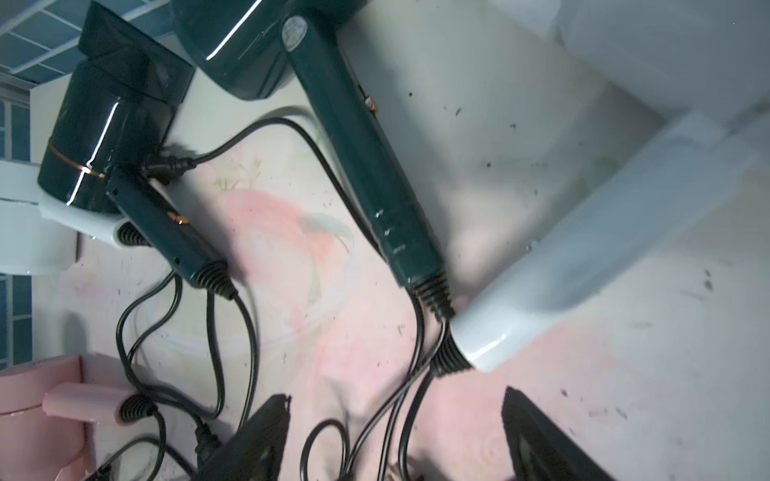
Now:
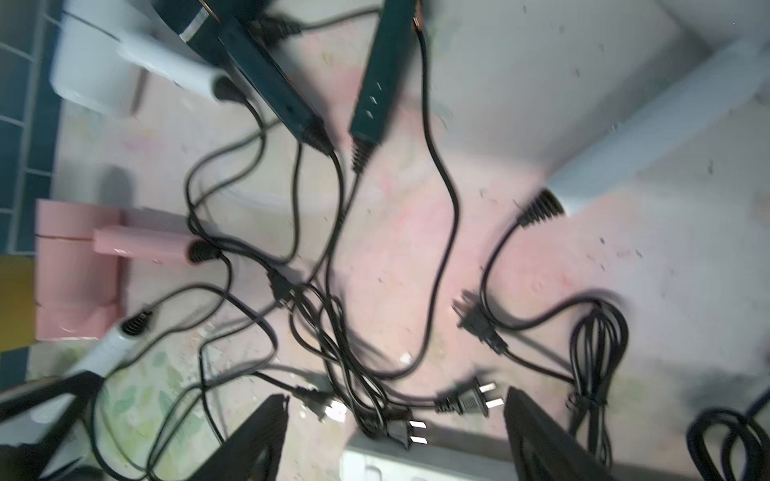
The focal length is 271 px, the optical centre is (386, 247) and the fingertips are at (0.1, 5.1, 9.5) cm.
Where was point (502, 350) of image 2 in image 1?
out of view
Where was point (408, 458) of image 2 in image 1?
out of view
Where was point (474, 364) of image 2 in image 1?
out of view
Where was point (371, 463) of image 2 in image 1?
out of view
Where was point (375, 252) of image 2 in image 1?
[296, 403]
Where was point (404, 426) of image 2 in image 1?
out of view
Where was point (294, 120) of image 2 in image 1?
[186, 269]
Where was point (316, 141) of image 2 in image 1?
[214, 285]
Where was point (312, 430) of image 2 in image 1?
out of view
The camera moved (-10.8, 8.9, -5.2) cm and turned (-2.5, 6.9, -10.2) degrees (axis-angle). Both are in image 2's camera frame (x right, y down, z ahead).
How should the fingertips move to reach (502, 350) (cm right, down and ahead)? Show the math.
In image 1: out of view, so can't triangulate
Depth by eye ~ 22.5 cm
Right of the camera ~ 9.6 cm
Down from the camera ~ 8.0 cm
Offset = (right, down, depth) - fingertips = (9.6, 8.0, 22.5) - (0.1, 5.1, 9.5) = (9.5, 2.9, 13.0) cm
Would the fingertips close on that exact spot? no
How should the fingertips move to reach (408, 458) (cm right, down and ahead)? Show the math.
In image 1: out of view, so can't triangulate
Depth by eye ~ 23.1 cm
Right of the camera ~ 1.8 cm
Down from the camera ~ 16.8 cm
Offset = (right, down, depth) - fingertips = (1.8, 16.8, 23.1) - (0.1, 5.1, 9.5) = (1.7, 11.7, 13.6) cm
Would the fingertips close on that exact spot? no
